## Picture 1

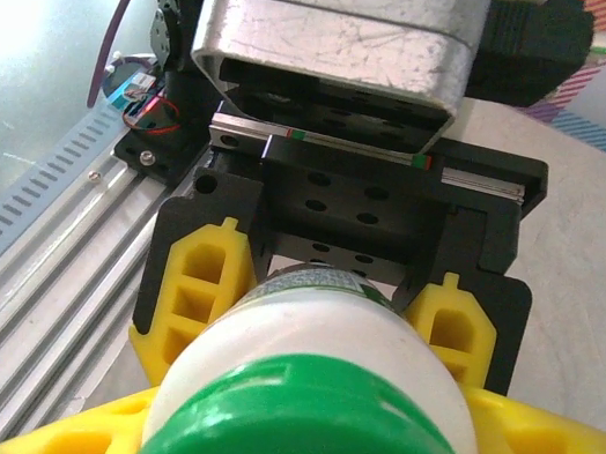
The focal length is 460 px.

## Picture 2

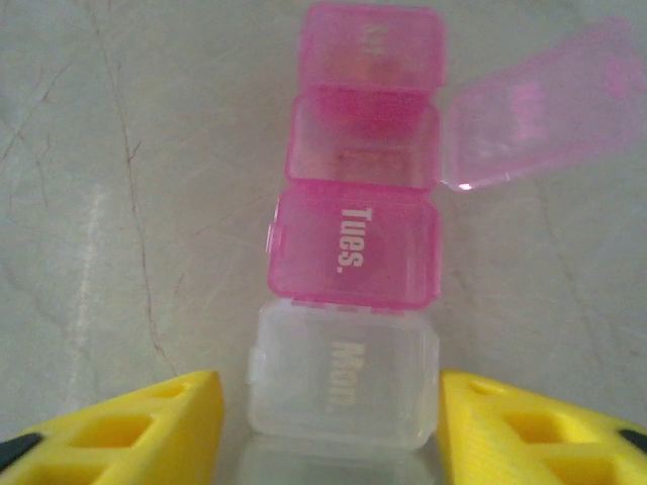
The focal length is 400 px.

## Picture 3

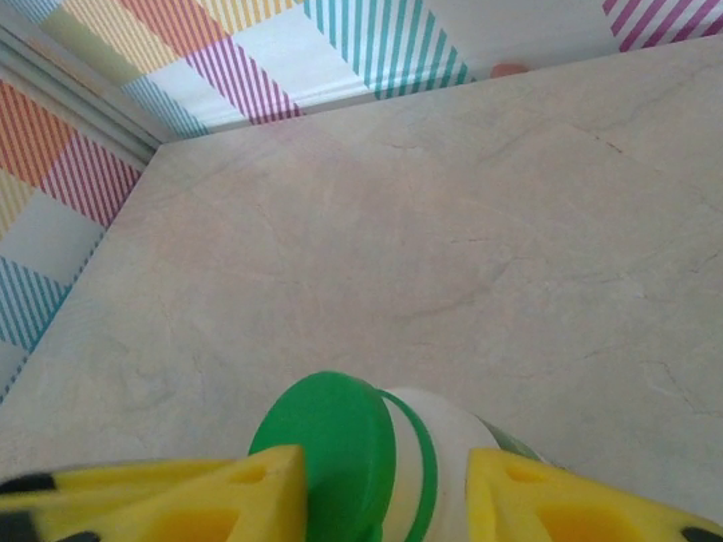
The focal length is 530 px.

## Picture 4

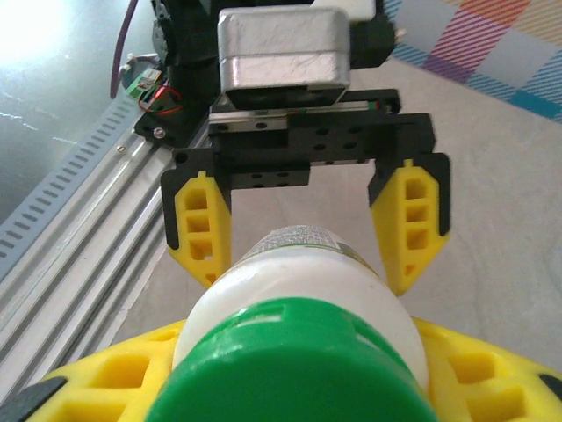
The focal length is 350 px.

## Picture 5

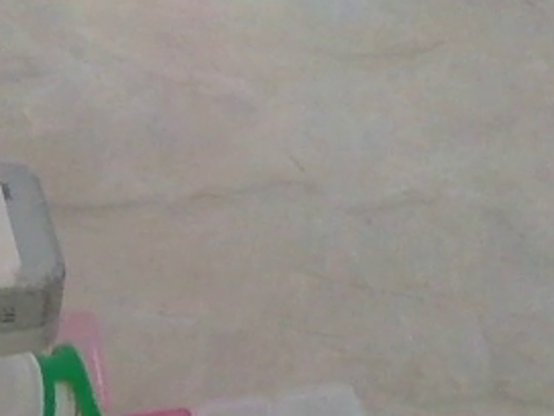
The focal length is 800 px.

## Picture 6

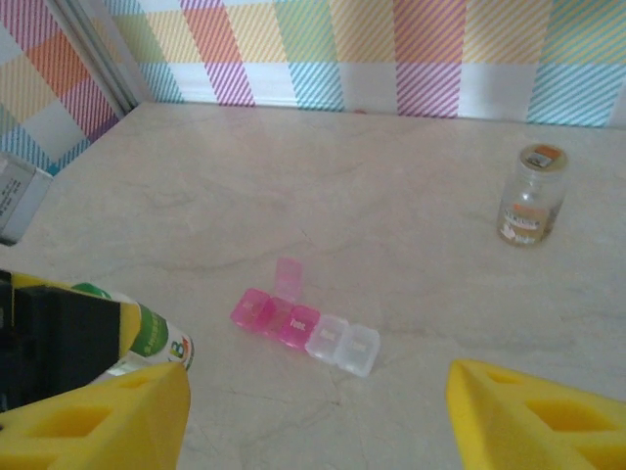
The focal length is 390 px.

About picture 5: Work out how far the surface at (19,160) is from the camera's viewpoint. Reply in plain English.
Measured from the camera, the surface at (19,160) is 434 mm away.
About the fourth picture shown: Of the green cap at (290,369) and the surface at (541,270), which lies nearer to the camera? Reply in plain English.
Between the green cap at (290,369) and the surface at (541,270), the lens is nearest to the green cap at (290,369).
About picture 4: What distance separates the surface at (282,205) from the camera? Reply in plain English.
The image puts the surface at (282,205) at a depth of 419 mm.
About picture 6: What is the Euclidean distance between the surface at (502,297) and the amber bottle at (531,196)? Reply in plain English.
Between the surface at (502,297) and the amber bottle at (531,196), the distance is 95 mm.
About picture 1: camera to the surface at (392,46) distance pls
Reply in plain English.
The distance from the camera to the surface at (392,46) is 68 mm.
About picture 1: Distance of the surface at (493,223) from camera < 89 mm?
No.
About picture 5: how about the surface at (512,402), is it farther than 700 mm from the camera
No.
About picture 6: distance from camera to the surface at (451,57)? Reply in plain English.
From the lens, the surface at (451,57) is about 493 mm away.
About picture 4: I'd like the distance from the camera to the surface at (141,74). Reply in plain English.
The camera is separated from the surface at (141,74) by 480 mm.
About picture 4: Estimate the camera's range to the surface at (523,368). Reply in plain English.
The z-distance from the camera to the surface at (523,368) is 63 mm.
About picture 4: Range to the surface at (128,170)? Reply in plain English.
Seen from the camera, the surface at (128,170) lies at a depth of 411 mm.
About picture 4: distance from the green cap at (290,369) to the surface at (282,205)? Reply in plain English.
The direct distance between the green cap at (290,369) and the surface at (282,205) works out to 376 mm.
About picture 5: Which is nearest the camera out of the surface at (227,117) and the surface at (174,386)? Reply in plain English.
Of the surface at (227,117) and the surface at (174,386), the lower depth value goes to the surface at (174,386).
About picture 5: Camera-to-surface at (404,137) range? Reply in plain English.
The surface at (404,137) sits 434 mm from the camera.
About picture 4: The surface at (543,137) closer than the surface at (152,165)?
No.
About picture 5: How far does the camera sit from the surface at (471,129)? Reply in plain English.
The depth of the surface at (471,129) is 437 mm.
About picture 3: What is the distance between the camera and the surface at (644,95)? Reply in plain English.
The surface at (644,95) has a depth from the camera of 224 mm.
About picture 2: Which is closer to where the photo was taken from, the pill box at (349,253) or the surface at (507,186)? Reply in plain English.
When the pill box at (349,253) and the surface at (507,186) are compared by distance to the camera, the closer is the pill box at (349,253).
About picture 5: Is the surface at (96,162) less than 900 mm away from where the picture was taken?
Yes.
